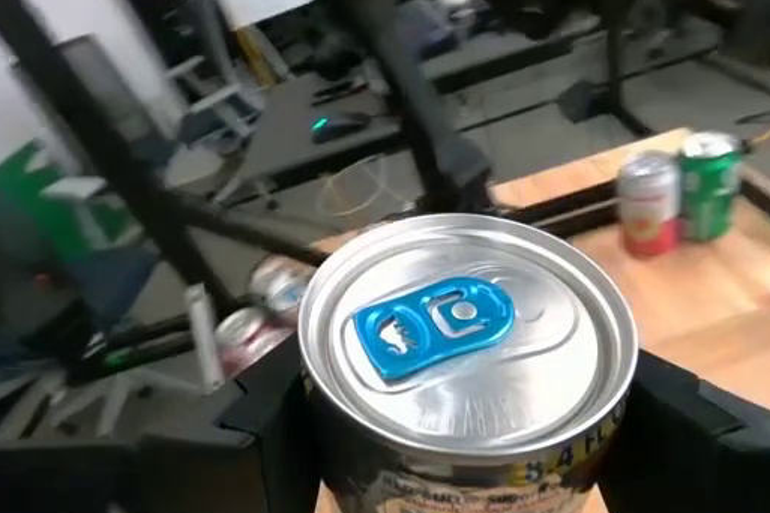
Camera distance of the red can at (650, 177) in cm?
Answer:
54.7
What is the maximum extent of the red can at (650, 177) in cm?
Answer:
12.8
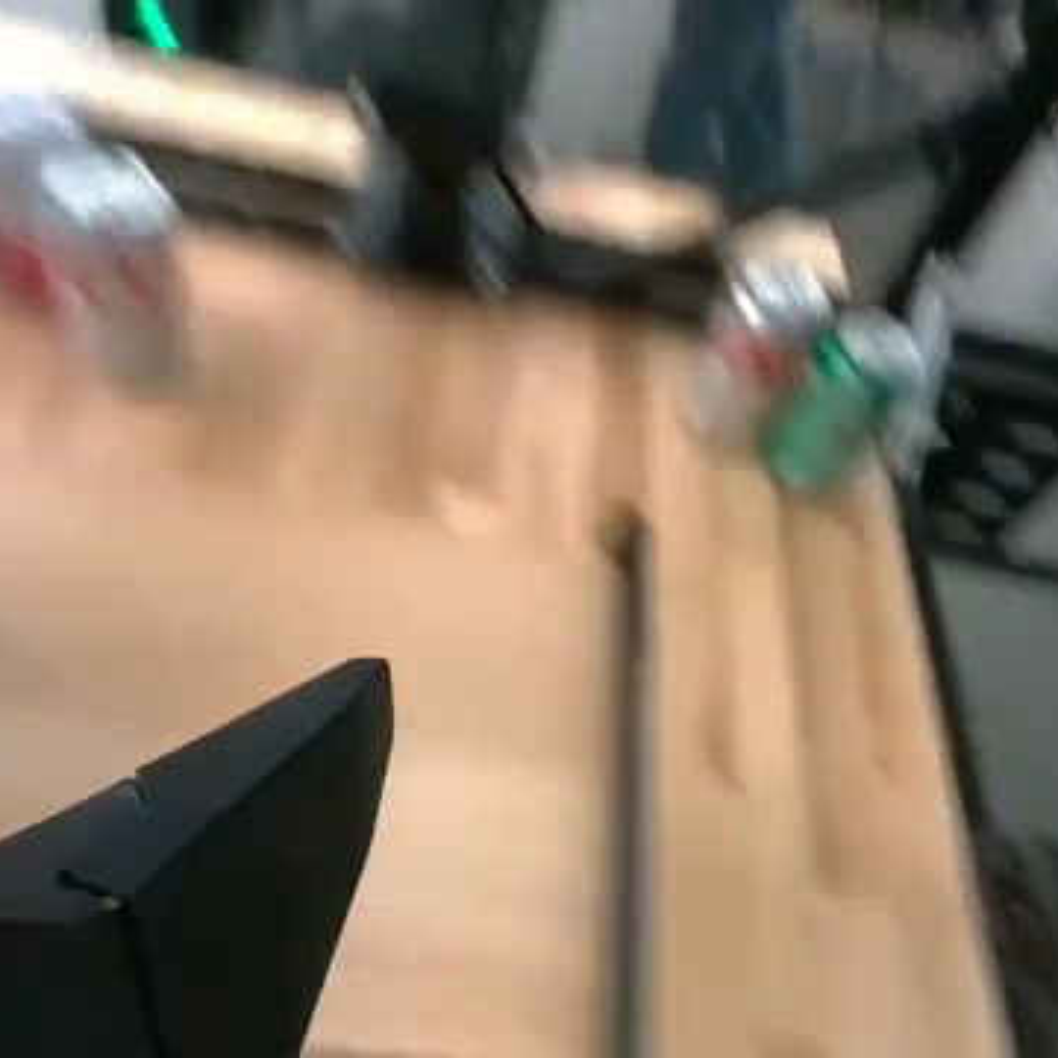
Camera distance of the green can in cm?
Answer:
61.5
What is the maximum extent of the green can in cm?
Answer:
13.3
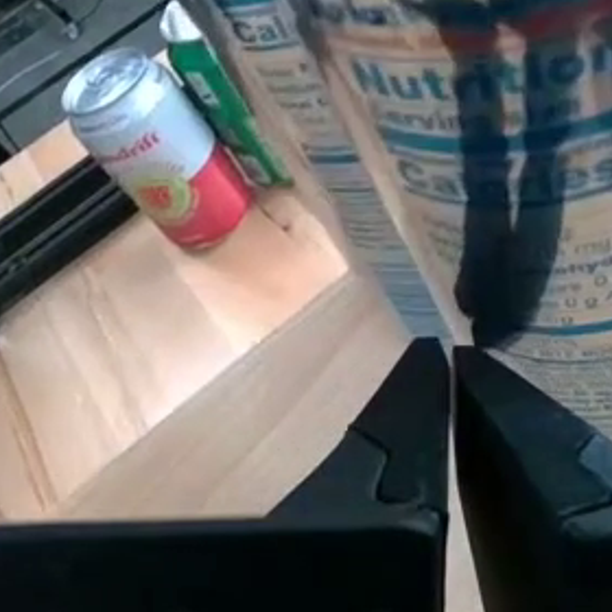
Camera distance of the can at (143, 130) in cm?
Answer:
39.8
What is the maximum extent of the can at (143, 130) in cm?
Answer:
13.3
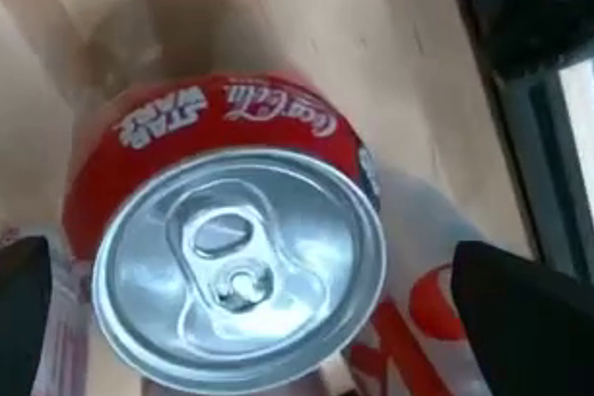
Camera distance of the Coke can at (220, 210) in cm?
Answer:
12.3
